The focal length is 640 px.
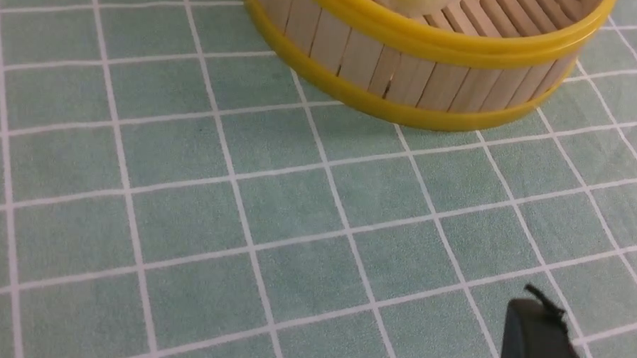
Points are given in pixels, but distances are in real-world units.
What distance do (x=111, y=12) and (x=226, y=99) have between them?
0.262 ft

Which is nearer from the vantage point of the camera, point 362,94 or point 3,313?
point 3,313

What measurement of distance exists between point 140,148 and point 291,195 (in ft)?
0.242

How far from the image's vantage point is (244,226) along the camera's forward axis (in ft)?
0.975

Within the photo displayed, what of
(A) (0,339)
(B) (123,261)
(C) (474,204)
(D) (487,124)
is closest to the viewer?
(A) (0,339)

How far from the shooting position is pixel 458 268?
310 mm

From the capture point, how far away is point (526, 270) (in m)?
0.318

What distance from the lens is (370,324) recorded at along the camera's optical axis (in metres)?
0.284

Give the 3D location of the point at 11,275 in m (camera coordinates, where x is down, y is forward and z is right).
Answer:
(0.039, 0.263, -0.121)

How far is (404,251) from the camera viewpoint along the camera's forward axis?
12.14 inches

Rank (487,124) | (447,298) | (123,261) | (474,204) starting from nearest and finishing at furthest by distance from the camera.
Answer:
(123,261), (447,298), (474,204), (487,124)

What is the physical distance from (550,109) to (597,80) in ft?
0.168

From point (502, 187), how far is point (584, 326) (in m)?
0.082

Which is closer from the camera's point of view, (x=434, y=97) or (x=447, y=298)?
(x=447, y=298)

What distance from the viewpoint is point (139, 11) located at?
355 millimetres

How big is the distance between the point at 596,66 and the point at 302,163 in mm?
225

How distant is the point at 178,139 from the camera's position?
31.5cm

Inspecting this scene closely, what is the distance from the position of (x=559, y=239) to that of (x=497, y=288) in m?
0.052

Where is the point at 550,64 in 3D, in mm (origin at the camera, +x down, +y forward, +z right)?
(-60, 331, 121)

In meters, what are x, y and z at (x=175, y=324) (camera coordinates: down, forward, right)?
(0.060, 0.266, -0.058)

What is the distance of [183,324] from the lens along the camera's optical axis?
0.873 feet

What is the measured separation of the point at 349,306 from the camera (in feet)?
0.939

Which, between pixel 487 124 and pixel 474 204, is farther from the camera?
pixel 487 124
